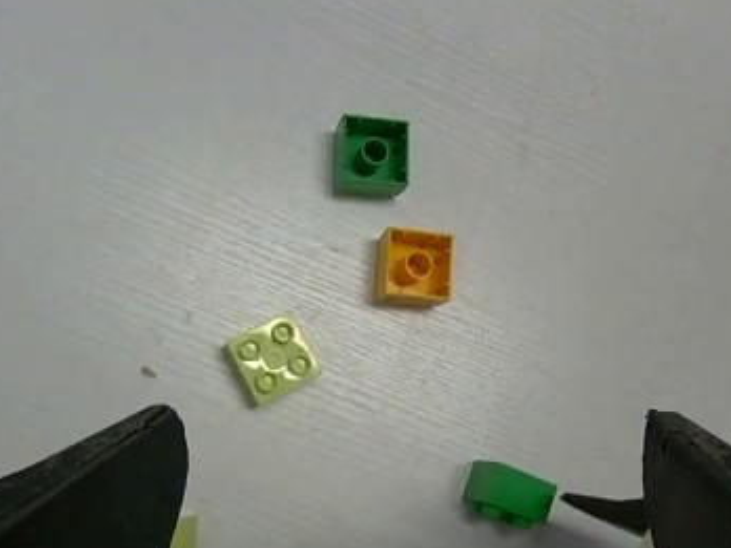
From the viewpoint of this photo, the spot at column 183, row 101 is 39.5 cm away.
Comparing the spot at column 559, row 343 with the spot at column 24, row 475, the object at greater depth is the spot at column 559, row 343.
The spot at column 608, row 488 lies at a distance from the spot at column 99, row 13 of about 33.3 cm.
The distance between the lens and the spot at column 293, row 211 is 39.7 cm.
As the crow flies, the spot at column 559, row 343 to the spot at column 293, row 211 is 14.9 cm.
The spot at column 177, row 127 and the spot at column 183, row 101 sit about 1.3 cm from each other.
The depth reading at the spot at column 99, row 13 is 39.4 cm.
